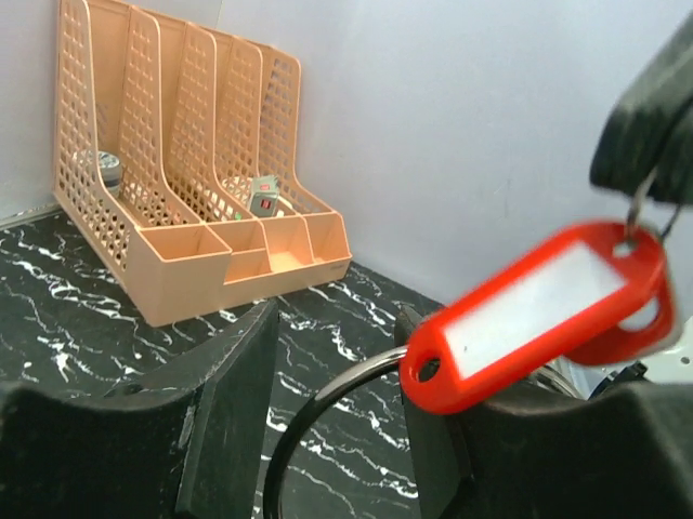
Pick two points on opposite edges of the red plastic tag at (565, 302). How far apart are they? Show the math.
Physical size ≈ 4.4 cm
Opposite edges: (406, 353), (666, 271)
Size in pixels = √((666 - 406)² + (353 - 271)²) = 273 px
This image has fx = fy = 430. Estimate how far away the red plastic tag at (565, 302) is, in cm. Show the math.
Distance from the camera = focal length × physical size / size in pixels = 430 × 4.4 / 273 = 6.9 cm
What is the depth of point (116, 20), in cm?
54.0
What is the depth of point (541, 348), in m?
0.066
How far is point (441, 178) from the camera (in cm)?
71.0
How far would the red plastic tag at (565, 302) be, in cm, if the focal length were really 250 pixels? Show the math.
Distance from the camera = focal length × physical size / size in pixels = 250 × 4.4 / 273 = 4.0 cm
